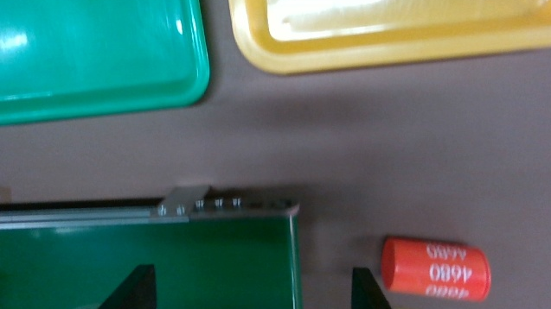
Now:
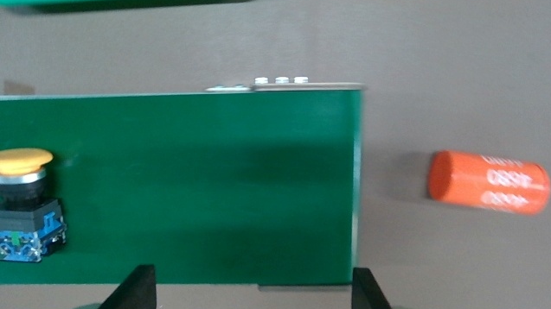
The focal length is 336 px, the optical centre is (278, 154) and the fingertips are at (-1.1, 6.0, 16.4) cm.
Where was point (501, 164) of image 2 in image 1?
[444, 257]
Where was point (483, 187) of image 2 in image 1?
[426, 282]
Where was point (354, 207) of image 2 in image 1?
out of view
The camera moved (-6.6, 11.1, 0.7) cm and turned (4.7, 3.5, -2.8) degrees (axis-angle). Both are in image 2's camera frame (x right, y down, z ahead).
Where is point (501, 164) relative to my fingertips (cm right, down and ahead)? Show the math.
Same point in image 1: (444, 257)
Lens distortion: small
Corrected for the turn = (444, 257) rotated by (-4.7, -3.5, 2.8) degrees = (418, 292)
Shift in y = 292 - 164 = 128 px
Pixels from centre = 292 - 154 = 138 px
Depth = (focal length · move down - pixels from centre · move ahead) / shift = (336 · 11.1 - 138 · 0.7) / 128 = (3729.6 - 96.6) / 128 = 3633 / 128 = 28.4 cm
Right of the camera ≈ 19.0 cm
Down from the camera ≈ 0.9 cm
From the fingertips = (right, down, depth) - fingertips = (19.0, 0.9, 28.4) - (-1.1, 6.0, 16.4) = (20.1, -5.1, 12.0) cm
Between the fingers? no
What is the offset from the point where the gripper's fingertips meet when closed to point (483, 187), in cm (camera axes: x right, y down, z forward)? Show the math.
Same point in image 1: (426, 282)
Lens distortion: small
Corrected for the turn = (426, 282) rotated by (-4.7, -3.5, 2.8) degrees = (400, 318)
Shift in y = 318 - 187 = 131 px
Pixels from centre = 318 - 154 = 164 px
Depth = (focal length · move down - pixels from centre · move ahead) / shift = (336 · 11.1 - 164 · 0.7) / 131 = (3729.6 - 114.8) / 131 = 3614.8 / 131 = 27.6 cm
Right of the camera ≈ 17.0 cm
Down from the camera ≈ 2.8 cm
From the fingertips = (right, down, depth) - fingertips = (17.0, 2.8, 27.6) - (-1.1, 6.0, 16.4) = (18.1, -3.2, 11.2) cm
Between the fingers? no
